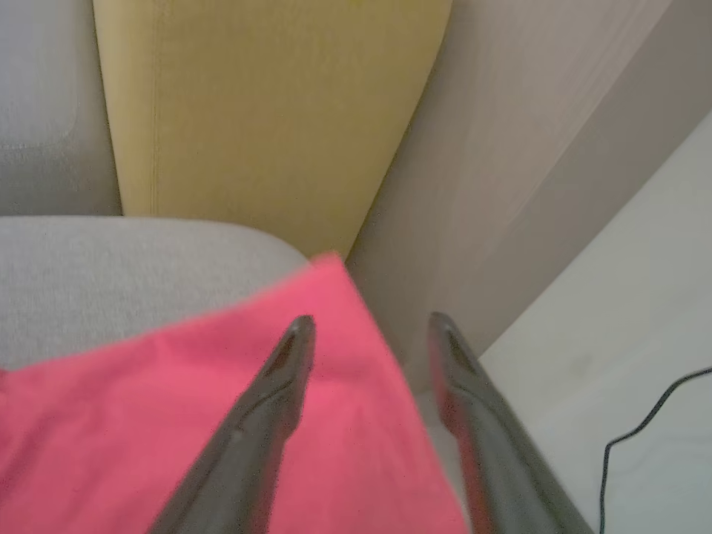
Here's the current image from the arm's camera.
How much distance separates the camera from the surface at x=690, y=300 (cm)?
Around 41.3 cm.
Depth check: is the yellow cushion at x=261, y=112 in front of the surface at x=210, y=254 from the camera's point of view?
No.
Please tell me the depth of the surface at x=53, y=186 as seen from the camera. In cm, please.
I'd estimate 38.8 cm.
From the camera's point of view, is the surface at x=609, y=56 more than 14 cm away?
Yes.
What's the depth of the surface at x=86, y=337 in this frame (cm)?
It's about 19.7 cm away.
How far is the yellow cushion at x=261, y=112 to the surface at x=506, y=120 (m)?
Close to 0.268 m.
